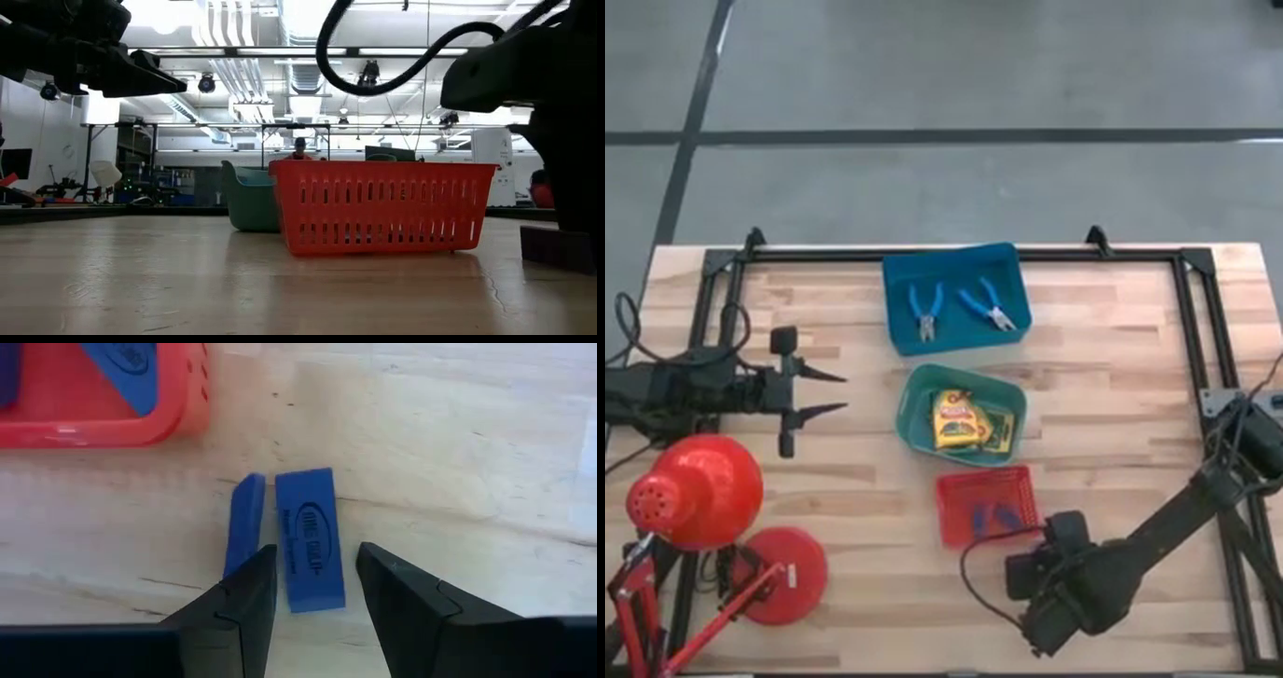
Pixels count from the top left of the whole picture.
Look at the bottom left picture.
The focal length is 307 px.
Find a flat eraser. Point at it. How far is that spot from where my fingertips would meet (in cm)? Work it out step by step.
Where the fingertips would meet: at (326, 561), depth ≈ 10.9 cm
Flat eraser: at (309, 537), depth ≈ 10.4 cm
Forward = object depth - fingertip depth = 10.4 - 10.9 = -0.5 cm
Right of the fingertips ≈ -0.6 cm
Down from the fingertips ≈ -0.9 cm
Distance = √(forward² + right² + down²) = √((-0.5)² + (-0.6)² + (-0.9)²) = 1.2 cm
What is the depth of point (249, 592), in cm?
7.1
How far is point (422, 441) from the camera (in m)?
0.106
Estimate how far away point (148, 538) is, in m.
0.112
